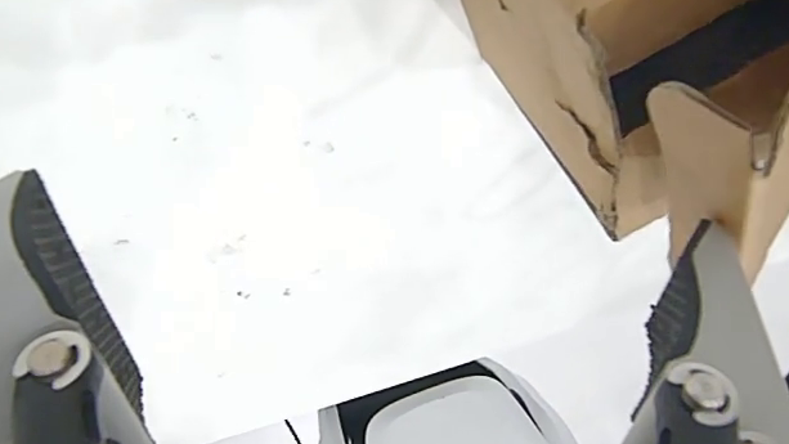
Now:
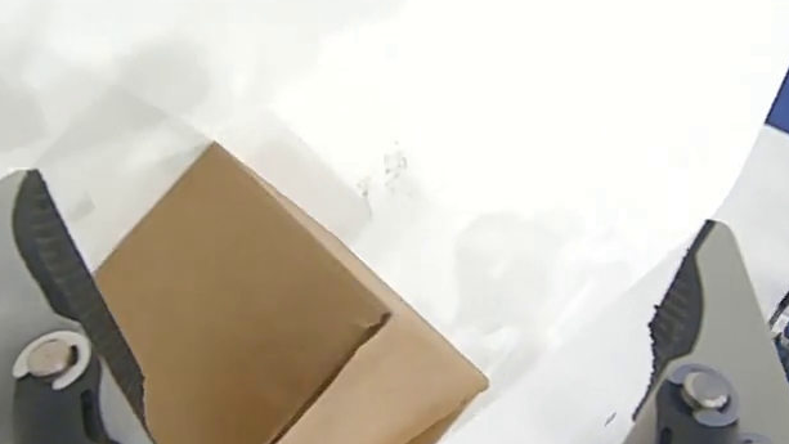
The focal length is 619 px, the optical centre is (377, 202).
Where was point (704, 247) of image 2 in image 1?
on the gripper
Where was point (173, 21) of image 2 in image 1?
out of view
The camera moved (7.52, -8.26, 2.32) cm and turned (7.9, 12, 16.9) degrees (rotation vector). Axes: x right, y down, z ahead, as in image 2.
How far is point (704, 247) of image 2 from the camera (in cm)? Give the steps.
In image 1: it moves with the camera, so can't triangulate
Depth ≈ 11.5 cm
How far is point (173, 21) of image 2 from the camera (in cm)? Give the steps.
In image 1: out of view, so can't triangulate
Depth ≈ 15.2 cm
